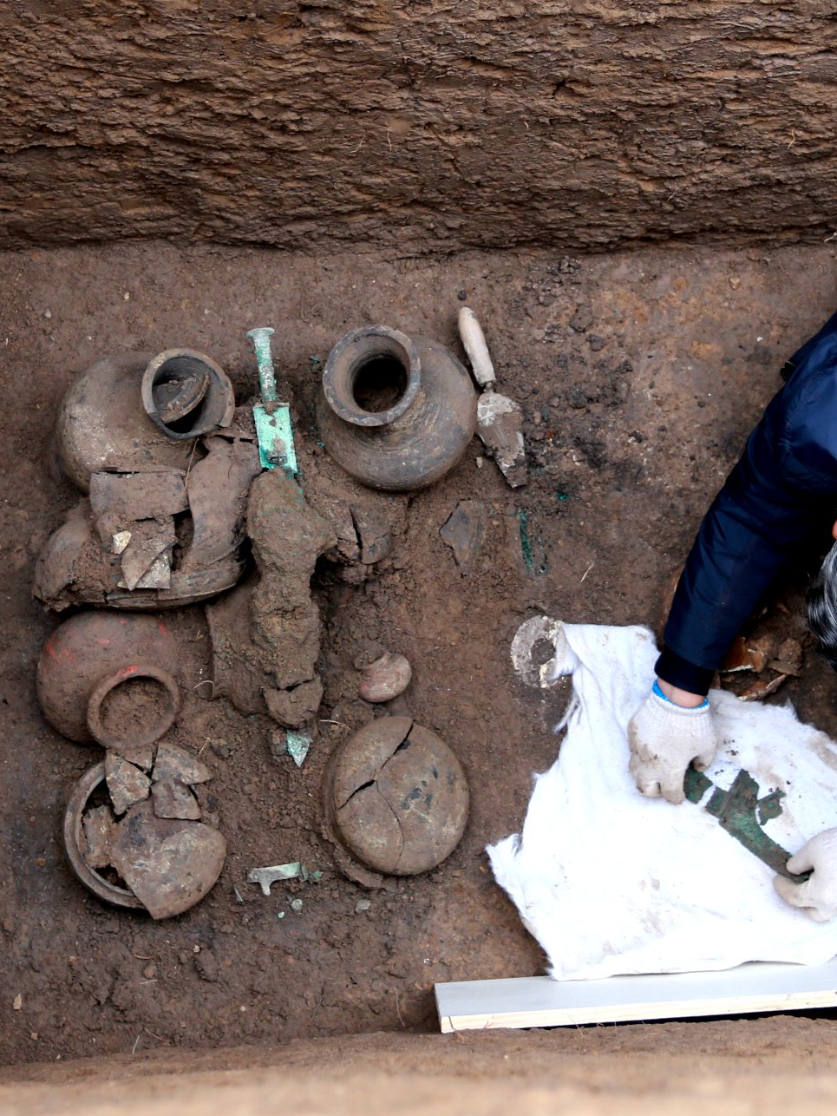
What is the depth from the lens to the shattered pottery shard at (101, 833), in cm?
291.6
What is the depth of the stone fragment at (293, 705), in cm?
296.7
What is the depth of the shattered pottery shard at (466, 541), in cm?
320.7
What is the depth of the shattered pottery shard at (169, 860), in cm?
292.2
